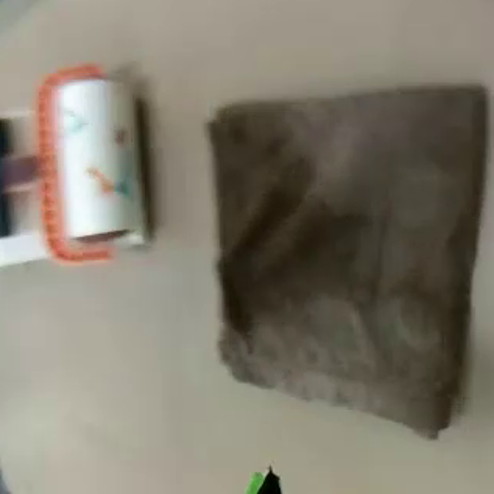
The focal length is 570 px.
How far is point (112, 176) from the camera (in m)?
0.337
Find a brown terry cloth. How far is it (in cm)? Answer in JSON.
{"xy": [351, 195], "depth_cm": 26.3}
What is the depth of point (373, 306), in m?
0.264
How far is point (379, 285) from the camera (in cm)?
26.1
